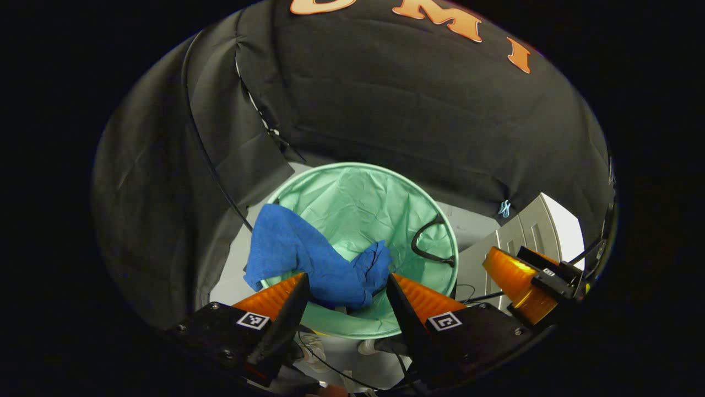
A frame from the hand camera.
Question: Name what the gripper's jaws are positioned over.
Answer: An open round fabric hamper

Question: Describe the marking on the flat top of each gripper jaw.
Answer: Each jaw has a square black-and-white fiducial marker on it.

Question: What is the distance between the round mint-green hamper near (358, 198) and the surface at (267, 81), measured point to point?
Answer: Taking depth into account, the round mint-green hamper near (358, 198) and the surface at (267, 81) are 76.7cm apart.

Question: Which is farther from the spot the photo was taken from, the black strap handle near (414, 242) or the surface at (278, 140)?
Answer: Of the two, the black strap handle near (414, 242) and the surface at (278, 140), the farther is the surface at (278, 140).

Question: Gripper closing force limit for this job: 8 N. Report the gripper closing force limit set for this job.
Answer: The gripper closing force limit is 8 N.

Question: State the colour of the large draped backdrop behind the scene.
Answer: The draped backdrop is black.

